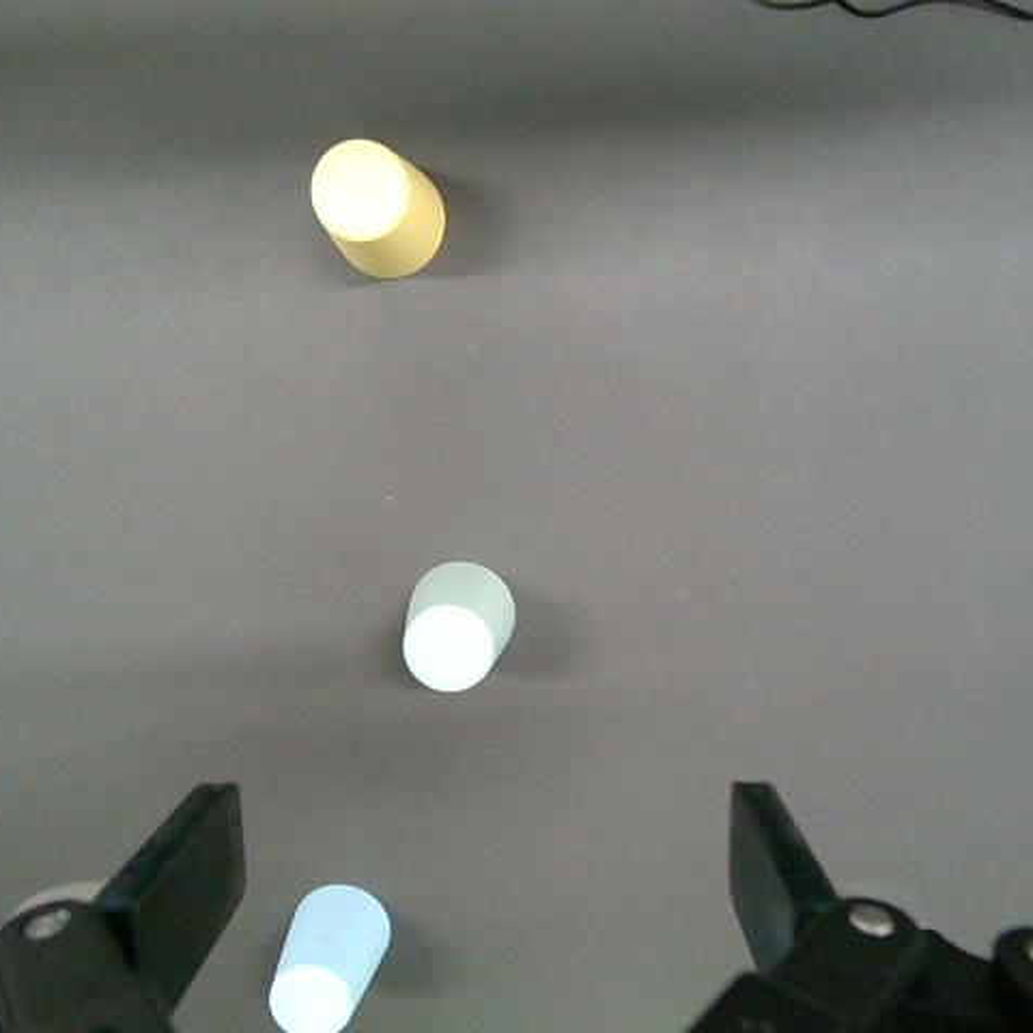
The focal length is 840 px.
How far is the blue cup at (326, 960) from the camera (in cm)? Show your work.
Actual size ≈ 7.0 cm
Endpoints: (282, 945), (374, 978)
Apparent size = √((374 − 282)² + (978 − 945)²) = 98 px
Distance from the camera = focal length × actual size ÷ apparent size = 840 × 7.0 ÷ 98 = 60.0 cm
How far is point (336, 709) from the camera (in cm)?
61.6
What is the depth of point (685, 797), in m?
0.619
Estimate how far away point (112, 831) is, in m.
0.637
